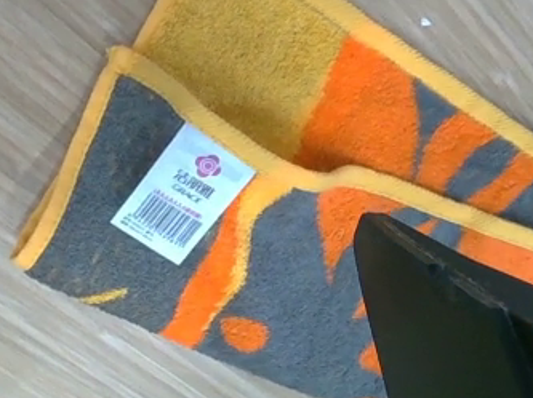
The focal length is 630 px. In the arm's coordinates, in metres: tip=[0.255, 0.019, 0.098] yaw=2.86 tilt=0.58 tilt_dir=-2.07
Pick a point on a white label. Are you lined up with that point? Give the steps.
White label: at (197, 176)
Going straight down, the gripper lands at: (144, 131)
Gap right in the image: about 0.018 m
Gap up in the image: about -0.015 m
Image right, in the arm's axes = (cos(yaw), sin(yaw)) = (cos(2.86), sin(2.86)) = (-0.961, 0.278)
Image up, in the arm's axes = (-sin(yaw), cos(yaw)) = (-0.278, -0.961)
Move = gap right * image right + gap up * image up = 0.018 * (-0.961, 0.278) + (-0.015) * (-0.278, -0.961) = (-0.013, 0.019) m
Goal = tip + move = (0.255, 0.019) + (-0.013, 0.019) = (0.242, 0.038) m
Distance to move = sqrt((-0.013)^2 + 0.019^2) = 0.023 m
Lined up (within 0.02 m)? 0.023 >= 0.02, so no
